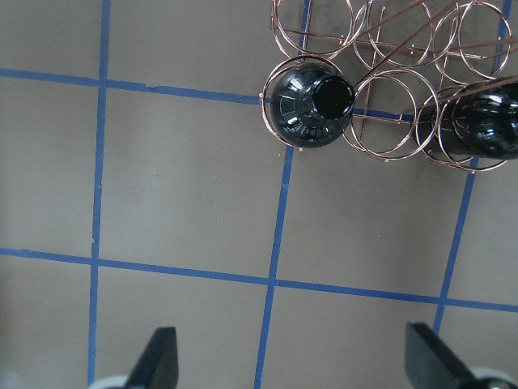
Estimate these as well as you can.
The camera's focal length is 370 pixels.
### For alignment with the basket at (x=388, y=48), would you move the gripper left or right?
Right.

### How far in front of the end effector tip, along its axis, is the basket at (x=388, y=48)?
31.9 cm.

### If I want the jaws centered on the basket at (x=388, y=48) vertically in the wrist view, how far up or down do I go?
Up by 20.9 cm.

